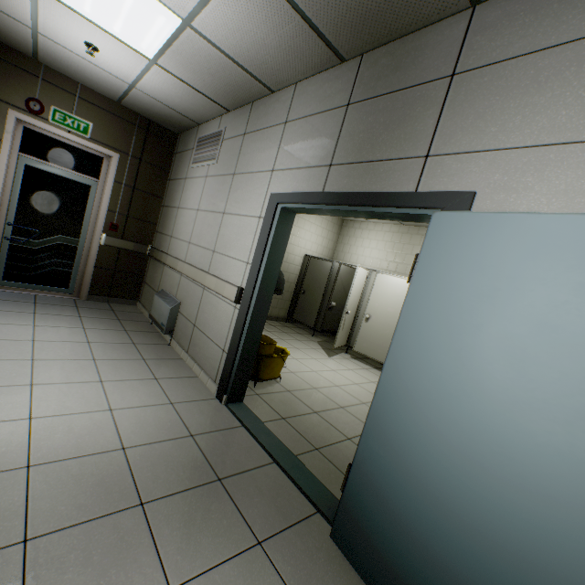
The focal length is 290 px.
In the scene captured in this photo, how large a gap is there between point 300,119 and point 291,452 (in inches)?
119

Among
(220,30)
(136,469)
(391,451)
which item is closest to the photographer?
(391,451)

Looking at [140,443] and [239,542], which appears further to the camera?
[140,443]

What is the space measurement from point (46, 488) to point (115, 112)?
5.26m

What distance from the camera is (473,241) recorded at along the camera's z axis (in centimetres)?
143

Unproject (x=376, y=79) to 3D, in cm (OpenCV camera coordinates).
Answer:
(62, -158, 218)

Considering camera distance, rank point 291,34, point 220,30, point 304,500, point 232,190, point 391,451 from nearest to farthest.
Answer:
point 391,451 → point 304,500 → point 291,34 → point 220,30 → point 232,190

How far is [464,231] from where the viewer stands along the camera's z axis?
147 centimetres

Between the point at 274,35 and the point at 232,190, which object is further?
the point at 232,190

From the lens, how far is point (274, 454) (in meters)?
2.40

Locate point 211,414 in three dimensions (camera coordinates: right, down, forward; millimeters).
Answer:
(-763, 1151, 2758)

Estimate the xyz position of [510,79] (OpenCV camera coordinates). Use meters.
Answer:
(1.14, -1.11, 1.53)

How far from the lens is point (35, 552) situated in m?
1.31

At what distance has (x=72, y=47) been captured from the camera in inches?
134

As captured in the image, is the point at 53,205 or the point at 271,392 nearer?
the point at 271,392

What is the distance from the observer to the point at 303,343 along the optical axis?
6.44 meters

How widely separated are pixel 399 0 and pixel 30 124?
5.10 m

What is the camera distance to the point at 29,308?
4.02m

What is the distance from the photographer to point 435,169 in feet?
5.73

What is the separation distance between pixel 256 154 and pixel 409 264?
504cm

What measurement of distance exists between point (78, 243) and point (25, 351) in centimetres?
266

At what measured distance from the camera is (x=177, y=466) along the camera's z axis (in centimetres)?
203

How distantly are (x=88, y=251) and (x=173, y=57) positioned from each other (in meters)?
3.50
